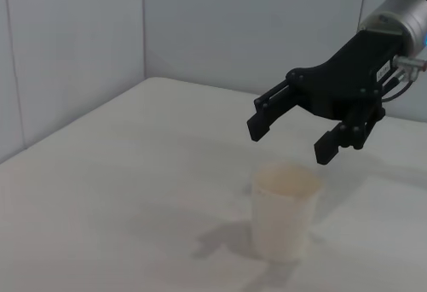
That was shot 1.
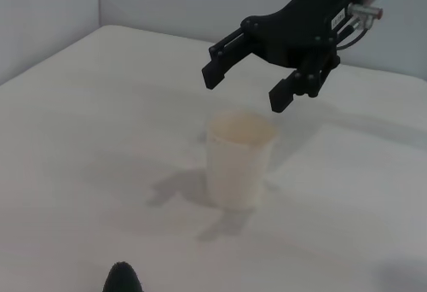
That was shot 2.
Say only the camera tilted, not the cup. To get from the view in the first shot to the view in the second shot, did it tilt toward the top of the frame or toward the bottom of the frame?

Toward the bottom of the frame.

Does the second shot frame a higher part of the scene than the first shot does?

No.

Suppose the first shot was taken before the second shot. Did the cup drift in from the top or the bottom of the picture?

The bottom.

